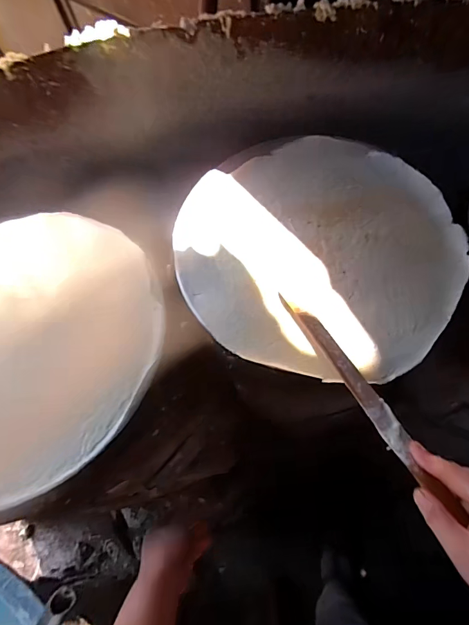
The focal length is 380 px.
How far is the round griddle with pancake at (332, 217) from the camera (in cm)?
50.3
